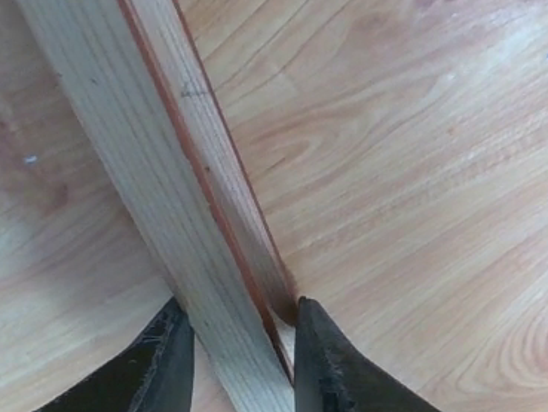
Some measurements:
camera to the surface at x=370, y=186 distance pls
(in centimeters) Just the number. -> 14.2
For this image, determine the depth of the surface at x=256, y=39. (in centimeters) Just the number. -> 12.3
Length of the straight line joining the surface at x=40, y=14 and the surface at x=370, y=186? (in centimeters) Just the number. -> 7.5
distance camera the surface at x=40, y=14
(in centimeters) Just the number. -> 11.0
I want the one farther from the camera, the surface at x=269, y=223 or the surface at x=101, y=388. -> surface at x=269, y=223
